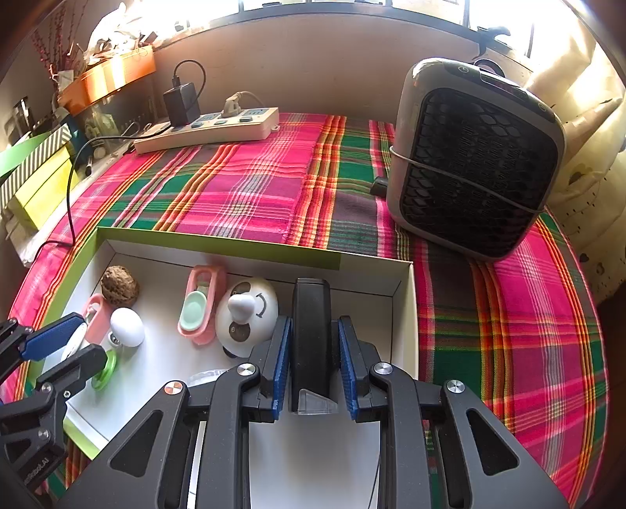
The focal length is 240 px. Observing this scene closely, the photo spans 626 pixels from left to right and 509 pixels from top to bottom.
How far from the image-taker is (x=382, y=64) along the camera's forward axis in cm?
29.4

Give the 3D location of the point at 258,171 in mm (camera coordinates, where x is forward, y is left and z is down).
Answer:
(233, 54, -95)

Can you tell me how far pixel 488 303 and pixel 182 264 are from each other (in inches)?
8.75

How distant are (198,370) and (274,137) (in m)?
0.29

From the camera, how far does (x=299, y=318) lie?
108 mm

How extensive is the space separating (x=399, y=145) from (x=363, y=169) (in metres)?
0.10

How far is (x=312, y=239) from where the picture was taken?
0.17 metres

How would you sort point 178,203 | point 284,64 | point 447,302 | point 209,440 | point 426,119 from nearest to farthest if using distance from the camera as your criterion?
point 209,440 → point 426,119 → point 447,302 → point 178,203 → point 284,64

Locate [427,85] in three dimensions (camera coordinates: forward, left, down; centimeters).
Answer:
(9.4, -6.4, -9.7)

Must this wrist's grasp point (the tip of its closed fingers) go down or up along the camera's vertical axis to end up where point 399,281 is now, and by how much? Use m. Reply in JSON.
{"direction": "up", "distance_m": 0.026}

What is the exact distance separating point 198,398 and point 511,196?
18.7 centimetres

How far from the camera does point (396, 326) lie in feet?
0.40

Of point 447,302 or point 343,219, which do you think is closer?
point 447,302

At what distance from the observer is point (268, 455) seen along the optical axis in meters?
0.09

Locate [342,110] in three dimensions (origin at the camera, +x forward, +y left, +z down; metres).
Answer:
(0.381, -0.058, -0.283)

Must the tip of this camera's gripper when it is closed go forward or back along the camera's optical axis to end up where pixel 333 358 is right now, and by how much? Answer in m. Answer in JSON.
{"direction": "back", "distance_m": 0.028}

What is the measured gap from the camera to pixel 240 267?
14.2 cm

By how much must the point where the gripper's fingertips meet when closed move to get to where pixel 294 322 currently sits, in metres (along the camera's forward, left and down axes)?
(-0.021, 0.009, -0.009)

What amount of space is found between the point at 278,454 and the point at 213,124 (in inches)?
14.50

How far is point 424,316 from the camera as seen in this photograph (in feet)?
0.45

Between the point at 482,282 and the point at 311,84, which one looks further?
the point at 311,84

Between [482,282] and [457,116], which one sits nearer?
[457,116]

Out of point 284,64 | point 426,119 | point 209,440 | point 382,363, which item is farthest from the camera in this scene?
point 284,64

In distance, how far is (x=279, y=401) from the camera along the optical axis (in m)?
0.07

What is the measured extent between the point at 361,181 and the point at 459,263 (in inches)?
4.70

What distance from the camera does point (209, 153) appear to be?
27.0cm

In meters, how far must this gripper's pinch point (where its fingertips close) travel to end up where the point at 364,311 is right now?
0.03
